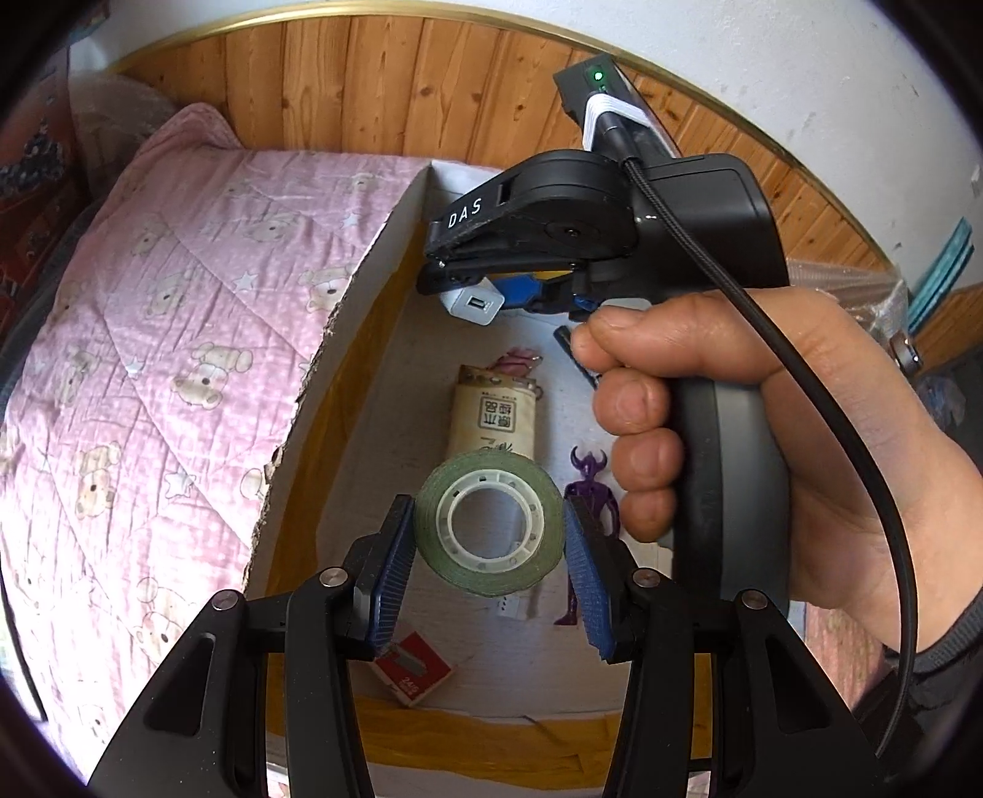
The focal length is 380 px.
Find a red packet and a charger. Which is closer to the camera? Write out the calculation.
Red packet: at (412, 673), depth ≈ 15.9 cm
Charger: at (473, 306), depth ≈ 20.2 cm
Comparison: 15.9 < 20.2
Closer to the camera: red packet
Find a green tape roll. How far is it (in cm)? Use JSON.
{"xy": [492, 584], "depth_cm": 10.7}
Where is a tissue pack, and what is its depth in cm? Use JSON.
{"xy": [495, 418], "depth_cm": 23.3}
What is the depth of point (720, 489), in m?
0.09
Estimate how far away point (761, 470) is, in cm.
8.1
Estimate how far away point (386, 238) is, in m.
0.17
